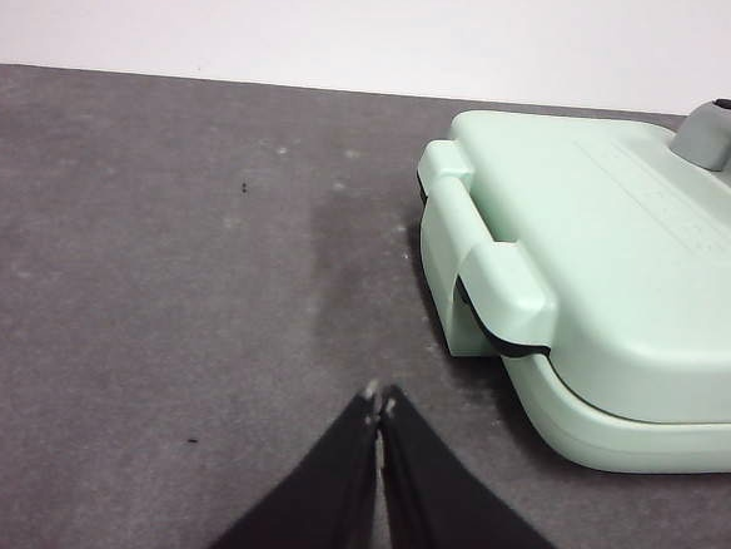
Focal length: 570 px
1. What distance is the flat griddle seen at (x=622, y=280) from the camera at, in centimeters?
22.8
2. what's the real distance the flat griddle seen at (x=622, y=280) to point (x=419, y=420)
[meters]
0.159
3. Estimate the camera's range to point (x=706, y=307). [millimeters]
217
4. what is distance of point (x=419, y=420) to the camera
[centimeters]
10.2
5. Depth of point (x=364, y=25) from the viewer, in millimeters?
655
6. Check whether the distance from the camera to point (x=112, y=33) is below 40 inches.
yes
